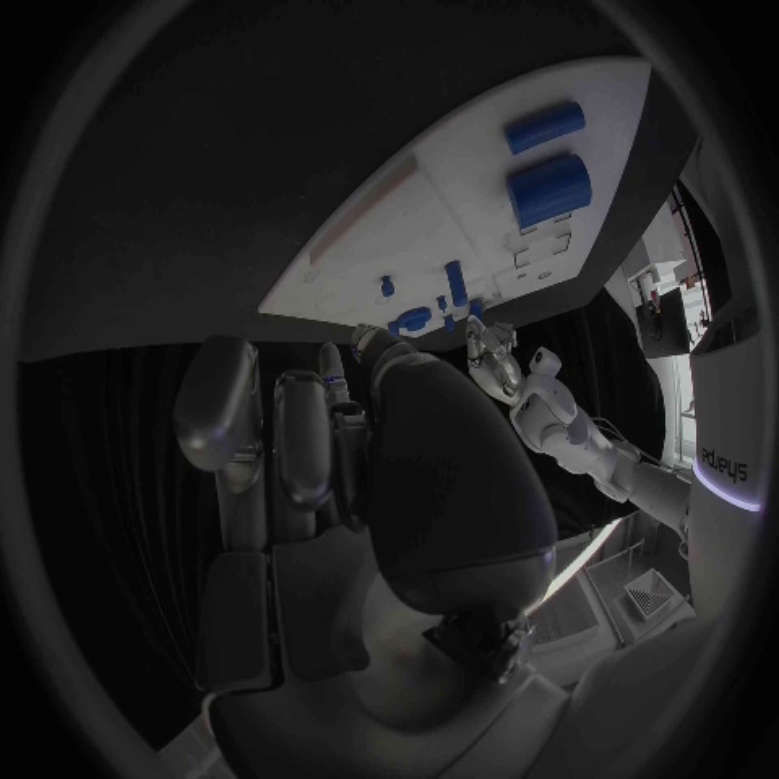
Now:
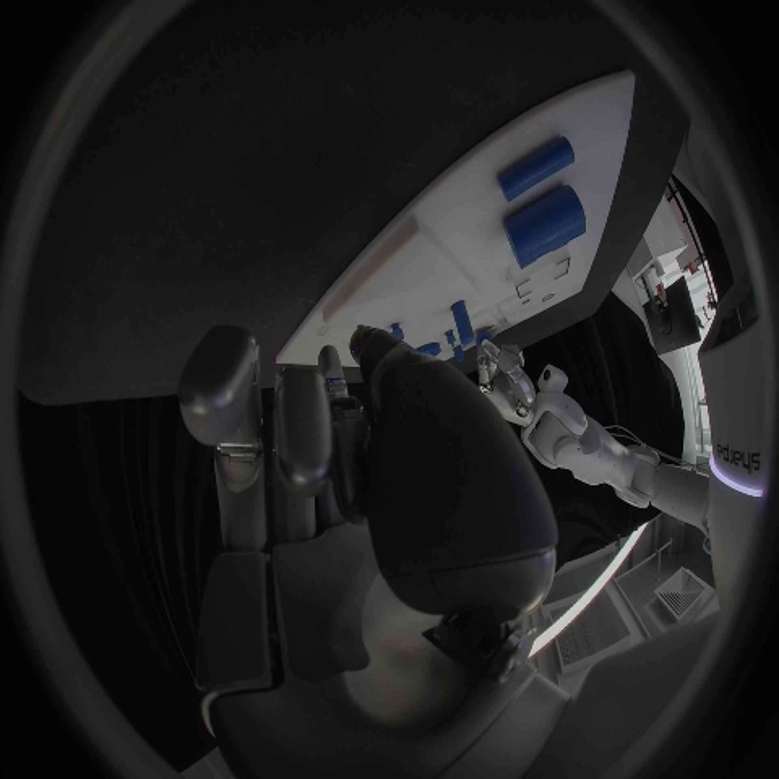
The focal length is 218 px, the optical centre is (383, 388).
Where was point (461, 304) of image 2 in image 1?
[456, 264]
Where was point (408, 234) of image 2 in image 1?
[406, 173]
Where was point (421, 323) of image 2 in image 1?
[412, 280]
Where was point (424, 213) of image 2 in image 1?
[425, 153]
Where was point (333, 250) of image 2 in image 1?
[325, 186]
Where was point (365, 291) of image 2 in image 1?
[357, 232]
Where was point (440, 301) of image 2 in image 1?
[434, 257]
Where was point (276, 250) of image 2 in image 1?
[264, 180]
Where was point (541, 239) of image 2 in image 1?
[545, 202]
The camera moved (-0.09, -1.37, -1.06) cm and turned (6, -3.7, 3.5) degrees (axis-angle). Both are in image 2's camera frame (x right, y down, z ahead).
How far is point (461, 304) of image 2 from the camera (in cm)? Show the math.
In image 1: (456, 264)
Lens distortion: too large to triangulate
Depth ≈ 22.1 cm
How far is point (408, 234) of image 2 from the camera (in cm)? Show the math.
In image 1: (406, 173)
Lens distortion: too large to triangulate
Depth ≈ 12.7 cm
